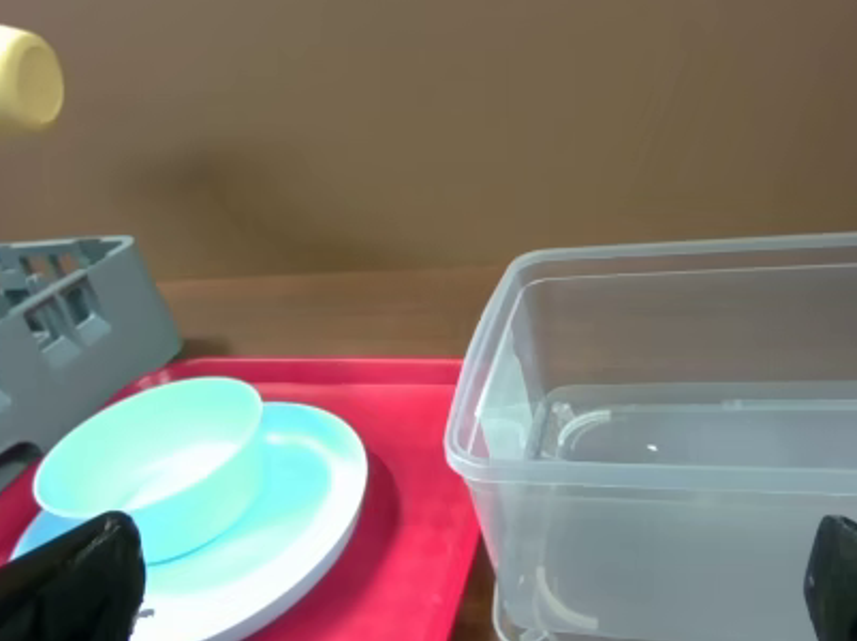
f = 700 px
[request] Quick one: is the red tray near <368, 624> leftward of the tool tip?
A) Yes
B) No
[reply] A
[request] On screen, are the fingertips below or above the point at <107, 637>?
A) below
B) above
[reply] B
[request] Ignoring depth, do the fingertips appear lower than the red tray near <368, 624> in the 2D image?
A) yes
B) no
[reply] B
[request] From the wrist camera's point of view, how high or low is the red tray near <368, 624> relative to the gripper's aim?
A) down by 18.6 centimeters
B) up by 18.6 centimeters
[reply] A
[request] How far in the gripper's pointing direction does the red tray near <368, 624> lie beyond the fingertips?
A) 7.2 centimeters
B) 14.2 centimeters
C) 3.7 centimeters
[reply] B
